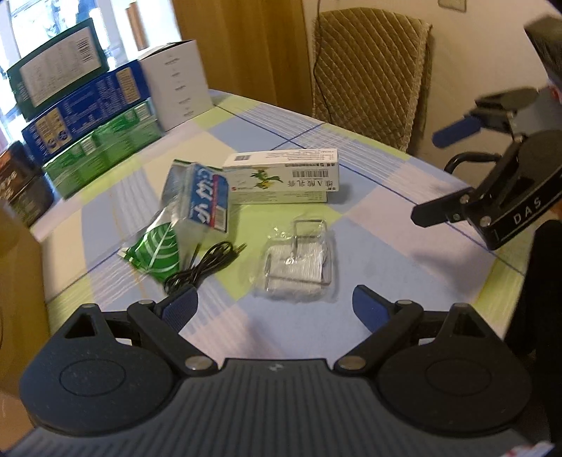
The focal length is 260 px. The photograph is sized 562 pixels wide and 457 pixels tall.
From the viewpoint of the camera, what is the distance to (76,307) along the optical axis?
238mm

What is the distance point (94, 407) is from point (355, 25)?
895 mm

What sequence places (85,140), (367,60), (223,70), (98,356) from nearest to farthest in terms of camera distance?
(98,356), (85,140), (367,60), (223,70)

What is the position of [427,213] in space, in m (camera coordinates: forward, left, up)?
(0.168, -0.106, 0.010)

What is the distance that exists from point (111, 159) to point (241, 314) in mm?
436

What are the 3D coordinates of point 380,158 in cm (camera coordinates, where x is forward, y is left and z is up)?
(34.2, -14.2, 9.7)

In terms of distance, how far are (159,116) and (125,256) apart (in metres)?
0.39

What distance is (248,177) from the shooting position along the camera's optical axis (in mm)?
282

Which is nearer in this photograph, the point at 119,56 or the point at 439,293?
the point at 439,293

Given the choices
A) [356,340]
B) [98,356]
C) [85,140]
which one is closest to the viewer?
[98,356]

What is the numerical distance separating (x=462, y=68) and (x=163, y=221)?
0.77m

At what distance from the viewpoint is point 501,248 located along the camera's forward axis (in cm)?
21.1

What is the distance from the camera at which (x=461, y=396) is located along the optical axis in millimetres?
41

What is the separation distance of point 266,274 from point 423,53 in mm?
697

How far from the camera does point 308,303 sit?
217 millimetres

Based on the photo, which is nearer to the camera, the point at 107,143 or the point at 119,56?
the point at 107,143

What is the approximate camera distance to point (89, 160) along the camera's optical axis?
40.5 cm

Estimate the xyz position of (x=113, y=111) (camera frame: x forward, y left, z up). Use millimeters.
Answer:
(401, 322, 225)

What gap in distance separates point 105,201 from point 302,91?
785 millimetres

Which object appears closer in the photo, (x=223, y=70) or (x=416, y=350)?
(x=416, y=350)

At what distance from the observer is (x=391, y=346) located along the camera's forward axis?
0.07m

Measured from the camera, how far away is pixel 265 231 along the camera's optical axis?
0.925 ft

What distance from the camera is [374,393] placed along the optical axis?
4.9cm
